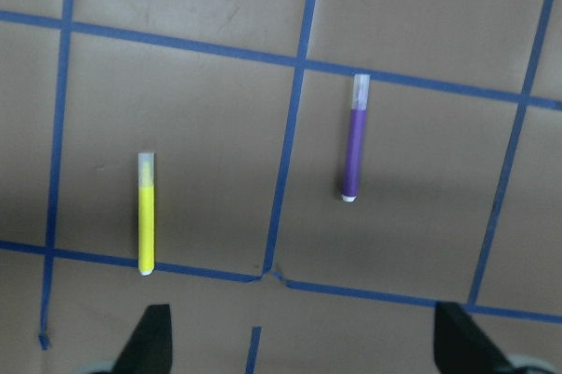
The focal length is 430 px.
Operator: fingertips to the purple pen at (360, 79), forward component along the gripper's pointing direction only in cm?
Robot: approximately 29 cm
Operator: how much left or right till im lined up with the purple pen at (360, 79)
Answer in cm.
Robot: right by 8 cm
